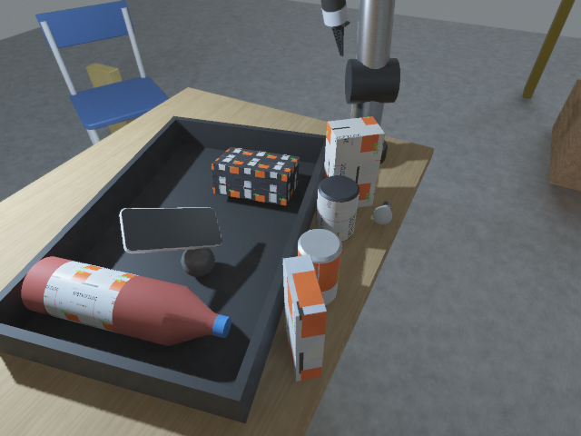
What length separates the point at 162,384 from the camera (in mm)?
477

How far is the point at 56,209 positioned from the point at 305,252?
58.5 centimetres

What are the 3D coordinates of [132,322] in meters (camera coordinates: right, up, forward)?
(-0.219, -0.145, 0.528)

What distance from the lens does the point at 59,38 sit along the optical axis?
1.87m

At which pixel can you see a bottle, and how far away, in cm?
(120, 302), 53.4 cm

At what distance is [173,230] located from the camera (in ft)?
2.06

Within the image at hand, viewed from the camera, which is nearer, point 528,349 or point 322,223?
point 322,223

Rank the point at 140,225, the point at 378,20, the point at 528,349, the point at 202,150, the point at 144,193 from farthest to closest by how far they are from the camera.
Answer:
the point at 528,349 → the point at 202,150 → the point at 144,193 → the point at 378,20 → the point at 140,225

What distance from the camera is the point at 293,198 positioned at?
32.21 inches

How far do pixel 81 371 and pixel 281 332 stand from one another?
289mm

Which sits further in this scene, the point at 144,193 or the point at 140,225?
the point at 144,193

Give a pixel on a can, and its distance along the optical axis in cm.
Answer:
[338,205], 65.8 cm

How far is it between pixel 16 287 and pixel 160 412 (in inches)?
11.55

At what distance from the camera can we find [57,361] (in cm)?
52.7

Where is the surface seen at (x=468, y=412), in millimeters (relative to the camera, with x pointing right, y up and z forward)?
(602, -657, 1280)

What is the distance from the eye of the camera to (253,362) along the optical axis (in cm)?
48.1

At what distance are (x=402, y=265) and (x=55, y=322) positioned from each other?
4.743 feet

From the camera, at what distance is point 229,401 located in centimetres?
45.3

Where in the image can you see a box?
[255, 175]

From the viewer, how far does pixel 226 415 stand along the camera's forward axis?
49.4 cm
